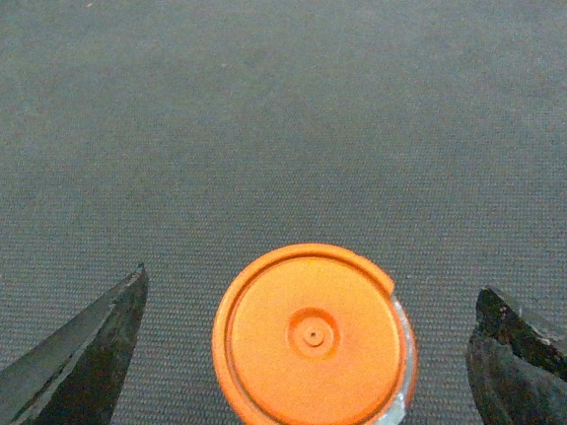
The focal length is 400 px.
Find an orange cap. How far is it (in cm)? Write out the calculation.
Location: (314, 346)
Opposite edges: (213, 334), (412, 334)
Size in pixels = 412 - 213 = 199 px
Real size ≈ 4.5 cm
Depth = focal length * real size / size in pixels = 400 * 4.5 / 199 = 9.0 cm
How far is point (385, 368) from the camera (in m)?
0.084
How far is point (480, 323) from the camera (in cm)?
9.5
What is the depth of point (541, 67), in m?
0.264
